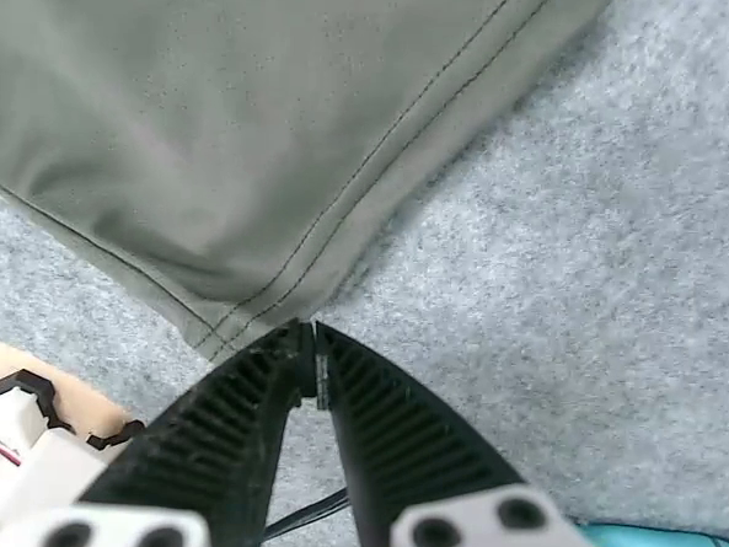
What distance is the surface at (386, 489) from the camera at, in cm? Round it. 9 cm.
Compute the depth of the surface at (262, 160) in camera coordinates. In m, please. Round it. 0.18 m.
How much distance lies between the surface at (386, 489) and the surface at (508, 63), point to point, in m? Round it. 0.12 m.
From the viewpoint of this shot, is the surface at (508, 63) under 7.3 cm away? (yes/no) No.
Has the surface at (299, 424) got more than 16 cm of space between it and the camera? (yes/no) Yes.
